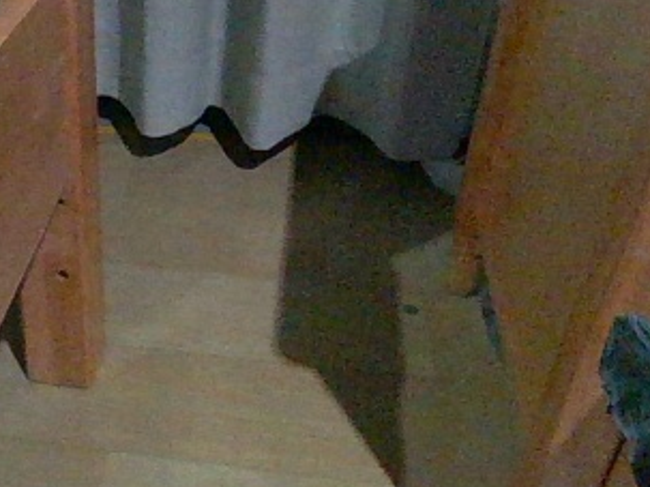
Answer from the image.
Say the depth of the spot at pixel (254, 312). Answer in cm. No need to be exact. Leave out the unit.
87
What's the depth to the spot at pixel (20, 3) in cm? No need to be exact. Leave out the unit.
46
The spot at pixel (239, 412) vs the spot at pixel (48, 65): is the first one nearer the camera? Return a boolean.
False
